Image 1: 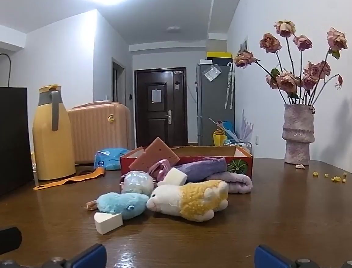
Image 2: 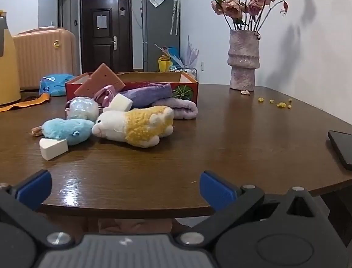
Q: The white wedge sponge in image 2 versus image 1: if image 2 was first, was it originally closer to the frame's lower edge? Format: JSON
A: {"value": "no"}
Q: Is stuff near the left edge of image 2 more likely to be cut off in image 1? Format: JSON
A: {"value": "no"}
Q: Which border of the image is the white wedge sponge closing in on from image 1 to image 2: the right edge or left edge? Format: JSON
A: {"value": "left edge"}
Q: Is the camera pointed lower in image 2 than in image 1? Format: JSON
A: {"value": "yes"}
